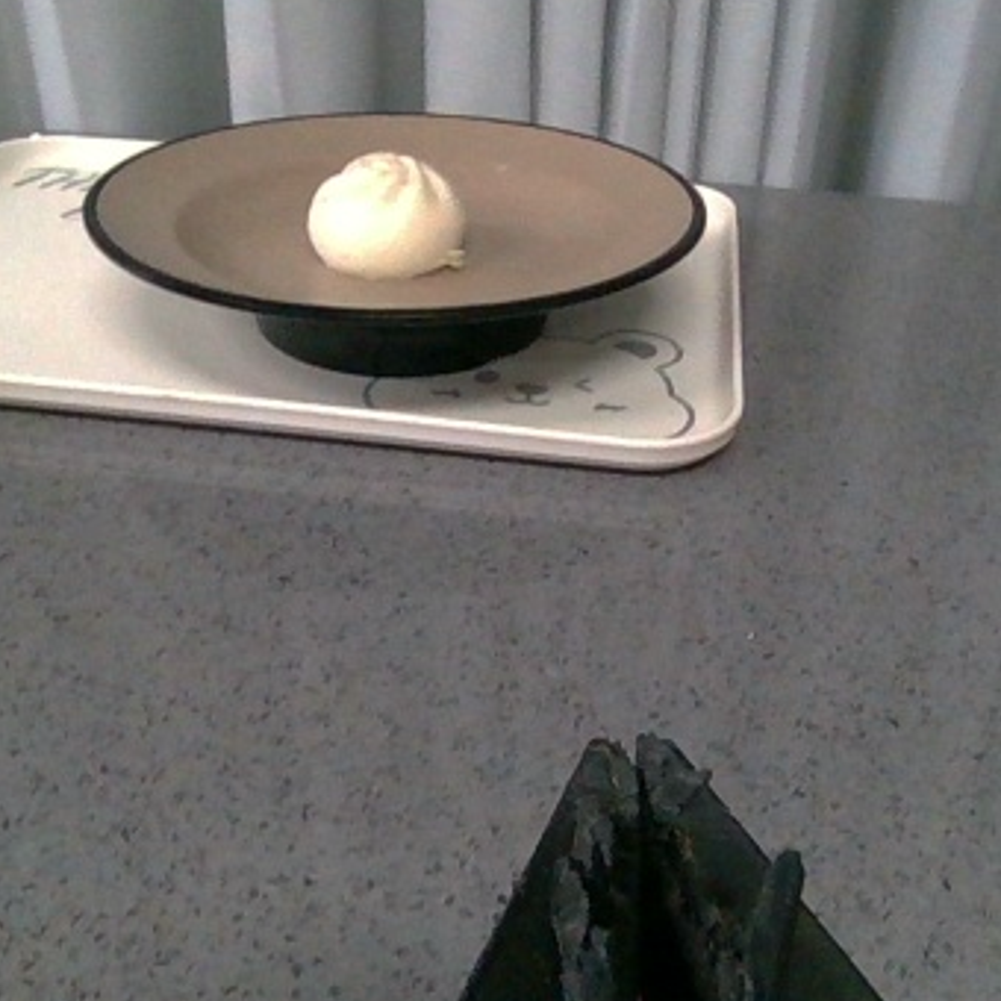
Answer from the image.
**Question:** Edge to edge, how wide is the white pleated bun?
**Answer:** roughly 5.7 cm

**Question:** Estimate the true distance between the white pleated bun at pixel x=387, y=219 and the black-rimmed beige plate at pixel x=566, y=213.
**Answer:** Around 9.3 cm, point to point.

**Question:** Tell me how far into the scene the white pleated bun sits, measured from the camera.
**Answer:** Roughly 41.8 cm.

